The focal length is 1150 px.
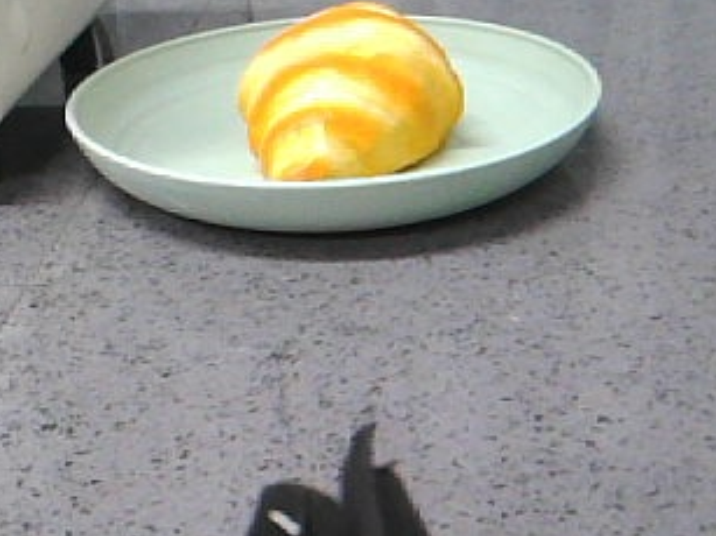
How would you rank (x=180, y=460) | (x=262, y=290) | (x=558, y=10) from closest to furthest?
(x=180, y=460) < (x=262, y=290) < (x=558, y=10)

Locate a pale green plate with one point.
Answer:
(507, 140)

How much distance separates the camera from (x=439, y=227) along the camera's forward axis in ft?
1.246

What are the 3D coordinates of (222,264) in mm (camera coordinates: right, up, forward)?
(-43, 1, 361)

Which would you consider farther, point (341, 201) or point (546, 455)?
point (341, 201)

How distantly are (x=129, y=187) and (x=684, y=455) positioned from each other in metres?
0.196

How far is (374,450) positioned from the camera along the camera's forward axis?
27.1 cm

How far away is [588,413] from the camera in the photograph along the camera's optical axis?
0.924 ft

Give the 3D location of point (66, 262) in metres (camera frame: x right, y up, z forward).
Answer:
(-0.094, 0.002, 0.366)

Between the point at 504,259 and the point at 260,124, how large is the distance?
10.3cm

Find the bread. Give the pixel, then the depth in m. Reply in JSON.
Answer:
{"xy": [348, 92], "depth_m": 0.391}

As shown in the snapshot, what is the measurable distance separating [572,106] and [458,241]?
9.1 cm

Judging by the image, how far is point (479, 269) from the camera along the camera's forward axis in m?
0.352

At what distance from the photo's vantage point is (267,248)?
37.1cm

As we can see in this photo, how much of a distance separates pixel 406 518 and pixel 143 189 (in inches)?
10.99

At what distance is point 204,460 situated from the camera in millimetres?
270

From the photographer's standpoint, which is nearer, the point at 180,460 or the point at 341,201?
the point at 180,460

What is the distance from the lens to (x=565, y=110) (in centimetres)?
43.2

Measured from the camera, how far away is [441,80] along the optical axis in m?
0.411
